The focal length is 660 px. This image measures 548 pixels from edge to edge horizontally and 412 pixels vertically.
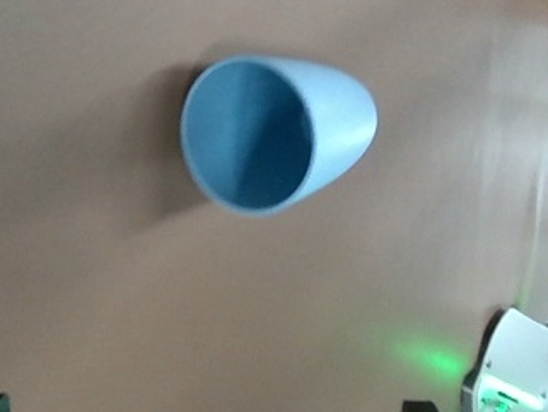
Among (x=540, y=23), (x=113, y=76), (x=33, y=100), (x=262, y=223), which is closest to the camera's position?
(x=33, y=100)

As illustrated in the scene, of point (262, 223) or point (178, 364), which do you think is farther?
point (262, 223)

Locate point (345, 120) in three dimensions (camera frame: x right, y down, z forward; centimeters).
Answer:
(3.6, -4.3, 33.5)

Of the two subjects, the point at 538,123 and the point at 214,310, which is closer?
the point at 214,310

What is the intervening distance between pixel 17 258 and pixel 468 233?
0.577 meters

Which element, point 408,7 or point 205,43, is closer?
point 205,43

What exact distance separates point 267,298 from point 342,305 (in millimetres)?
113

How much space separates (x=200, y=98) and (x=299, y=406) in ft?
0.955

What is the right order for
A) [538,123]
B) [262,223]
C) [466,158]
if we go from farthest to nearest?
[538,123] → [466,158] → [262,223]

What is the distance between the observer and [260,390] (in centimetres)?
46.6

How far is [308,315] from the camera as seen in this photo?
49.6 centimetres

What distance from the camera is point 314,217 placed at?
0.469m

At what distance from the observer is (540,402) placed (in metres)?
0.865

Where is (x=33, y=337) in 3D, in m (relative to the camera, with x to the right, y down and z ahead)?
(-0.108, 0.059, 0.294)

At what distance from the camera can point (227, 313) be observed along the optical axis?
1.353 feet

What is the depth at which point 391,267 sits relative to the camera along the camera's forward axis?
60.1 cm

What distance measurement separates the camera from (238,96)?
339mm

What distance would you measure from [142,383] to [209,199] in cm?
10.7

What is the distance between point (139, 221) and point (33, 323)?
71 millimetres

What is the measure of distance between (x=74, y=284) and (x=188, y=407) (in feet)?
0.444

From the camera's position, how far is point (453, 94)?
620 millimetres

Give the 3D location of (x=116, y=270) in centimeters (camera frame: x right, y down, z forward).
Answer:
(-7.8, 3.2, 32.7)

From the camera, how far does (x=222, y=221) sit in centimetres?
38.5
